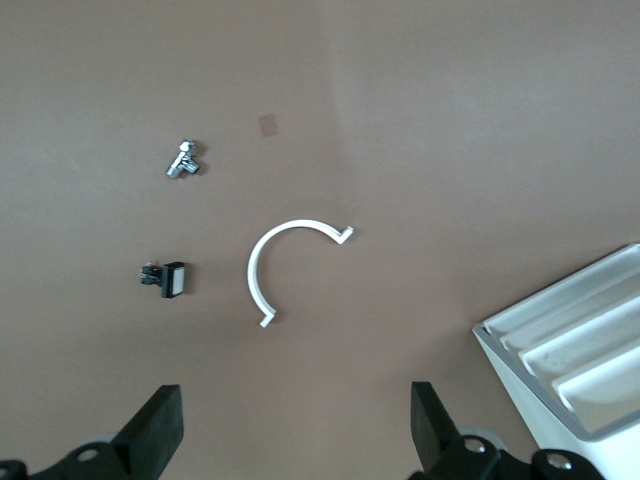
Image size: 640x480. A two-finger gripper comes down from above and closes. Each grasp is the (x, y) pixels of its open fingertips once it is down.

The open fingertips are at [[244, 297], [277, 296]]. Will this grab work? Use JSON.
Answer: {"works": true}

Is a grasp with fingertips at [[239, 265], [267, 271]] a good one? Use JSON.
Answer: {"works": true}

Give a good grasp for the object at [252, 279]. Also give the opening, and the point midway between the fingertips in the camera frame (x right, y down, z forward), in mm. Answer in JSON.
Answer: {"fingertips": [[242, 273], [263, 275]], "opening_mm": 32, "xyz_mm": [-105, 45, 582]}

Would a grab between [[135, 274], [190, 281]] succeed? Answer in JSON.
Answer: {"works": true}

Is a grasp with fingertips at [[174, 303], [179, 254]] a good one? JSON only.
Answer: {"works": true}

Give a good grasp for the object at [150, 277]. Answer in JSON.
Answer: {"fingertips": [[162, 299], [170, 254]]}

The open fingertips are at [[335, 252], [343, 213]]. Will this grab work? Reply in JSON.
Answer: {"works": true}

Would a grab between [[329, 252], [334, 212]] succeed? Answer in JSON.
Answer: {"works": true}

